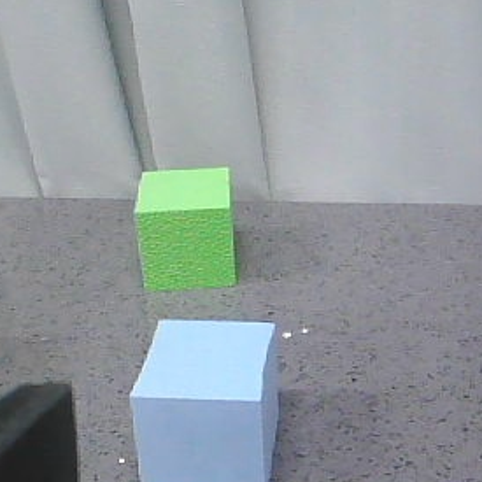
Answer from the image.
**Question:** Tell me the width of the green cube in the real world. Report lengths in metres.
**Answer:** about 0.060m

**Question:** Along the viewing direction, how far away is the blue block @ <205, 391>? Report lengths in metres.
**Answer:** about 0.386m

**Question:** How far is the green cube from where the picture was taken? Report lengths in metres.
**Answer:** about 0.546m

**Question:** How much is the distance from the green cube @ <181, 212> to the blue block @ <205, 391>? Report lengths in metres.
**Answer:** about 0.185m

